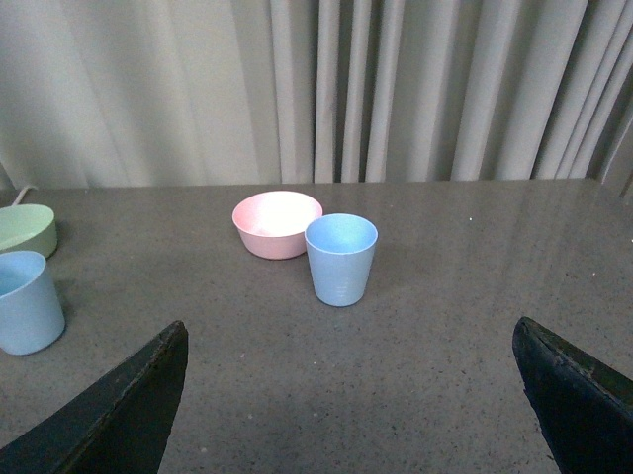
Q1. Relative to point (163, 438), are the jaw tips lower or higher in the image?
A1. higher

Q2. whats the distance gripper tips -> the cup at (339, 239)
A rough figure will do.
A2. 356 millimeters

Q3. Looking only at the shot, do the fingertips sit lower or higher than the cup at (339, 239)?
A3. lower

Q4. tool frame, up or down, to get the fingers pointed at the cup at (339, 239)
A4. down

